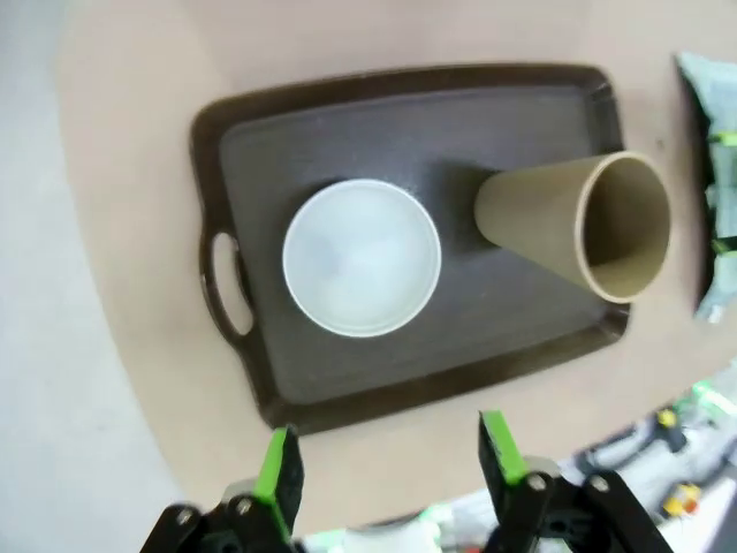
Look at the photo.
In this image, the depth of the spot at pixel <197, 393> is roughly 35.7 cm.
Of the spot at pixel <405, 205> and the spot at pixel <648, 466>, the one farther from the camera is the spot at pixel <648, 466>.
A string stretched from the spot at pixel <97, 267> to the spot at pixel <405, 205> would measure 27.0 cm.
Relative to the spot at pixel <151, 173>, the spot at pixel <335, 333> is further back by 7.3 cm.
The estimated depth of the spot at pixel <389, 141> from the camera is 34.8 cm.
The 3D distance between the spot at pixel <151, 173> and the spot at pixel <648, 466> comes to 111.7 cm.
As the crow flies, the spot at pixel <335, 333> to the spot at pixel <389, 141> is 17.8 cm.
